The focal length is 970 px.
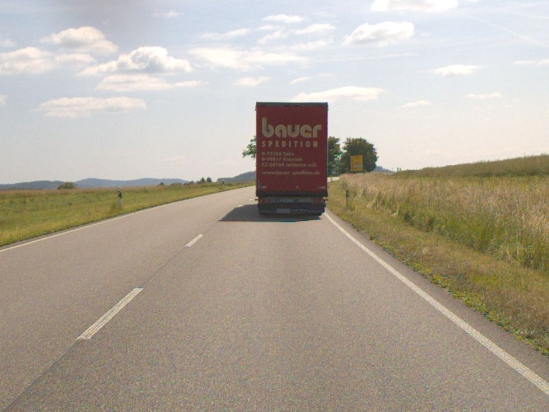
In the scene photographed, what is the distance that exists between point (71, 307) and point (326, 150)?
22756 mm

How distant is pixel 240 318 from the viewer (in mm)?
10624

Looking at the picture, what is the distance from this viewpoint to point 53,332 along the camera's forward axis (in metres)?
9.56

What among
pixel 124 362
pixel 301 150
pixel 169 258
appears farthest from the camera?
pixel 301 150

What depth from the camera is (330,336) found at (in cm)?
940

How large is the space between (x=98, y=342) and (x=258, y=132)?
24544 millimetres

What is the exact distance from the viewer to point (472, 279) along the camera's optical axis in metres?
14.6

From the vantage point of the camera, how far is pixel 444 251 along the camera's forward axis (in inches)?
762

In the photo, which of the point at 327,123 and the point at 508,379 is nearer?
the point at 508,379

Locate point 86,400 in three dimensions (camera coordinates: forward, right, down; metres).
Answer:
(6.70, -1.29, 1.27)

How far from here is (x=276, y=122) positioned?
33.6 meters

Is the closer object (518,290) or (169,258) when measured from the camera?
(518,290)

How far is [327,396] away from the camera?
272 inches

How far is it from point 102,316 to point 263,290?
10.00ft

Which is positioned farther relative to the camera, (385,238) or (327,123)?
(327,123)

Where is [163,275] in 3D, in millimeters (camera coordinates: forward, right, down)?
(14983, -1712, 1023)

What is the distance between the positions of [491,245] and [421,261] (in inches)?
94.8

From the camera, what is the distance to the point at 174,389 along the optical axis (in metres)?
7.09

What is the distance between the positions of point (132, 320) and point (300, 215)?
76.9 ft

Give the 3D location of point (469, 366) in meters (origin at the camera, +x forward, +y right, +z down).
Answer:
(8.07, 1.61, 1.26)

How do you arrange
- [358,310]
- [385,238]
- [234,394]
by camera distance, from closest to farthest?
[234,394] → [358,310] → [385,238]

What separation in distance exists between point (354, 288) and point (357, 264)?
3619 mm

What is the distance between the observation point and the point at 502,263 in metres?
17.5
